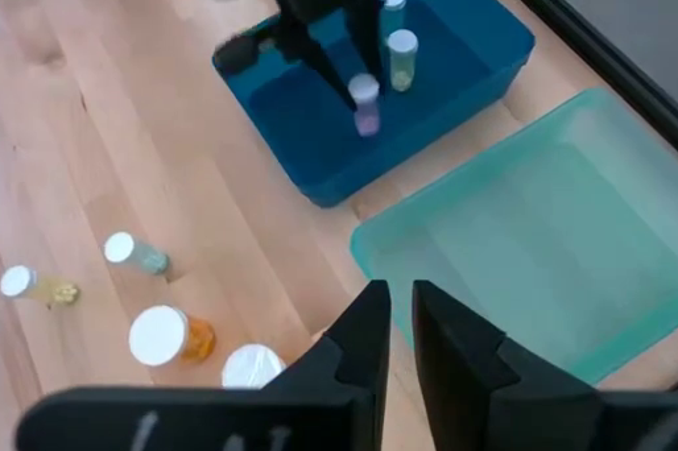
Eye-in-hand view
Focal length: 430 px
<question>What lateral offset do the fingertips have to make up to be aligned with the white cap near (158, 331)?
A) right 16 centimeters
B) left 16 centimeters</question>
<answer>B) left 16 centimeters</answer>
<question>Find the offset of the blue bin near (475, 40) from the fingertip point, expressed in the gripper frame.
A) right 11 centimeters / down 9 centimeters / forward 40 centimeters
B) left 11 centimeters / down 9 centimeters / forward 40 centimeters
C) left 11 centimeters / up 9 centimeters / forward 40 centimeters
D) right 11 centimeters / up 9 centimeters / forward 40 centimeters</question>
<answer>D) right 11 centimeters / up 9 centimeters / forward 40 centimeters</answer>
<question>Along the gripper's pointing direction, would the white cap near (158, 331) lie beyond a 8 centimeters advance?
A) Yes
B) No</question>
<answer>A) Yes</answer>
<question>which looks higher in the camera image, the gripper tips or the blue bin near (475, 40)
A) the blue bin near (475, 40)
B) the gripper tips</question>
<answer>A) the blue bin near (475, 40)</answer>
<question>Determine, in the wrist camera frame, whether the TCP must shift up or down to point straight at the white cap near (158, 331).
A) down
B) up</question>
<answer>A) down</answer>
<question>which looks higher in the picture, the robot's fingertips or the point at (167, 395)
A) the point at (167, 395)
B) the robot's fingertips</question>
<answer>B) the robot's fingertips</answer>
